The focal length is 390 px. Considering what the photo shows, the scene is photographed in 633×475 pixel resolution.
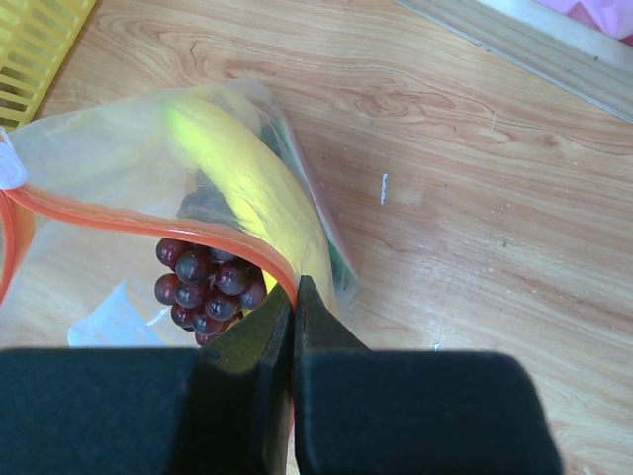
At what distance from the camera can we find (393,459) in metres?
0.03

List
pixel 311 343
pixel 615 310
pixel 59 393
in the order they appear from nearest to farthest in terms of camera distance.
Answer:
pixel 59 393, pixel 311 343, pixel 615 310

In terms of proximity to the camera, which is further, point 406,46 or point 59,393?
point 406,46

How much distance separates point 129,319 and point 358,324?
22.6cm

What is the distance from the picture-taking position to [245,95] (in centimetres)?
34.9

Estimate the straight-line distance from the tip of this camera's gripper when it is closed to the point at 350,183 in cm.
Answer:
20.1

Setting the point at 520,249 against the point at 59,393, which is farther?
the point at 520,249

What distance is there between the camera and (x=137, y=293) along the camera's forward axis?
1.236 feet

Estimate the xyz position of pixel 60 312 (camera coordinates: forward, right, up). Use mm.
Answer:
(396, -263, -80)

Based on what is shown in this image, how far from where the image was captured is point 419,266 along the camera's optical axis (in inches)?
12.77

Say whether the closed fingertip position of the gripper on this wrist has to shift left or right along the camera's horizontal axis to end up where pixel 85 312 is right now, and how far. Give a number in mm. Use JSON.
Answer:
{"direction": "left", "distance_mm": 227}

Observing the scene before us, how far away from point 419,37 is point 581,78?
0.416 feet

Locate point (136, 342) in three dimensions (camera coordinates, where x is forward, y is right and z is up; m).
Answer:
(0.375, -0.173, -0.106)

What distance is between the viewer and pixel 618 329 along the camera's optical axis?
0.967 feet

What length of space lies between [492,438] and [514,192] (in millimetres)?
322

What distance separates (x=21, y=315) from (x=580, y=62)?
21.88 inches

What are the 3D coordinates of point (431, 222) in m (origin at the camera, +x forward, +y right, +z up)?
(0.322, 0.099, 0.011)

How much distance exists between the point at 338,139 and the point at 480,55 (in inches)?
5.26

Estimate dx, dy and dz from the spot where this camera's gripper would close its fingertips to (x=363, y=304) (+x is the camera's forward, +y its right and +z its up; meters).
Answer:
(0.185, 0.050, -0.041)

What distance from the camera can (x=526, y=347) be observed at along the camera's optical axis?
0.31m

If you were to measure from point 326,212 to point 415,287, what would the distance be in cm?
10.0

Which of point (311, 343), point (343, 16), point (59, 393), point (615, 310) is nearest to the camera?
point (59, 393)

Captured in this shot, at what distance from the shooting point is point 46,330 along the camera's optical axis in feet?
1.31

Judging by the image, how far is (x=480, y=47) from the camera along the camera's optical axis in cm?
31.4

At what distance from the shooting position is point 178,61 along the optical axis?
0.37 meters

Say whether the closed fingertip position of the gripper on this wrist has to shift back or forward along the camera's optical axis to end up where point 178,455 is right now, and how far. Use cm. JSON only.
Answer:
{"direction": "back", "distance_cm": 11.8}

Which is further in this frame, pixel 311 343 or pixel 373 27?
pixel 373 27
